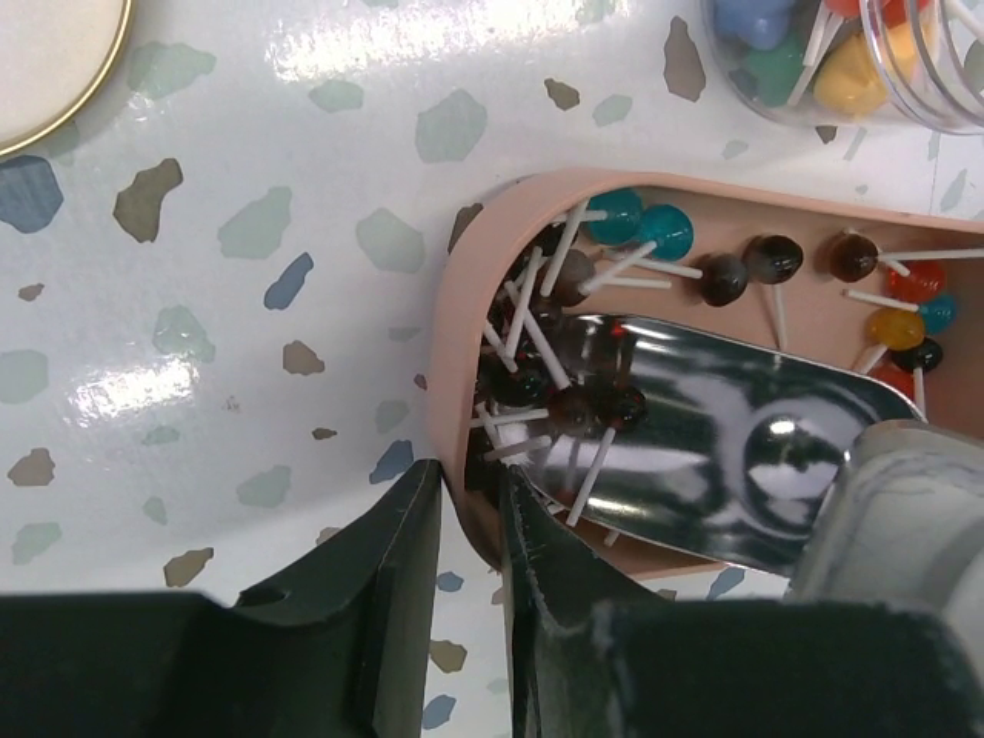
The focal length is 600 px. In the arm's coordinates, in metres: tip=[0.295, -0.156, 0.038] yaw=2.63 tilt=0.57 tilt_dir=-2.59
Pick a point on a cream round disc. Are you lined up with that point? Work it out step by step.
Cream round disc: at (59, 45)
Where the gripper would land: (461, 458)
Offset right in the picture ≈ -0.075 m
Offset up in the picture ≈ 0.093 m
Picture right, in the arm's axes = (cos(yaw), sin(yaw)) = (cos(2.63), sin(2.63)) = (-0.872, 0.490)
Picture up, in the arm's axes = (-sin(yaw), cos(yaw)) = (-0.490, -0.872)
Move = offset right × picture right + offset up × picture up = -0.075 × (-0.872, 0.490) + 0.093 × (-0.490, -0.872) = (0.020, -0.118) m
New position = tip + move = (0.295, -0.156) + (0.020, -0.118) = (0.315, -0.274) m
Distance to move = √(0.020² + (-0.118)²) = 0.120 m
Lined up (within 0.02 m)? 0.120 ≥ 0.02, so no
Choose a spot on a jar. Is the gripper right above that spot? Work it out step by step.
Jar: at (811, 62)
Where the gripper would land: (461, 458)
Offset right in the picture ≈ 0.082 m
Offset up in the picture ≈ 0.095 m
Picture right, in the arm's axes = (cos(yaw), sin(yaw)) = (cos(2.63), sin(2.63)) = (-0.872, 0.490)
Picture up, in the arm's axes = (-sin(yaw), cos(yaw)) = (-0.490, -0.872)
Move = offset right × picture right + offset up × picture up = 0.082 × (-0.872, 0.490) + 0.095 × (-0.490, -0.872) = (-0.118, -0.043) m
New position = tip + move = (0.295, -0.156) + (-0.118, -0.043) = (0.177, -0.199) m
Distance to move = √((-0.118)² + (-0.043)²) = 0.126 m
Lined up (within 0.02 m)? 0.126 ≥ 0.02, so no
